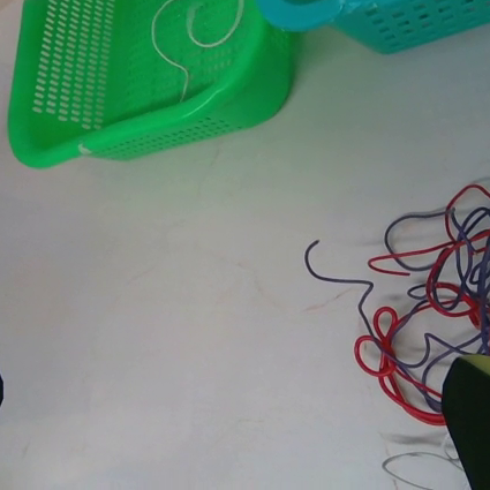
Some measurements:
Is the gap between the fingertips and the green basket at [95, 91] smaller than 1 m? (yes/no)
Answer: yes
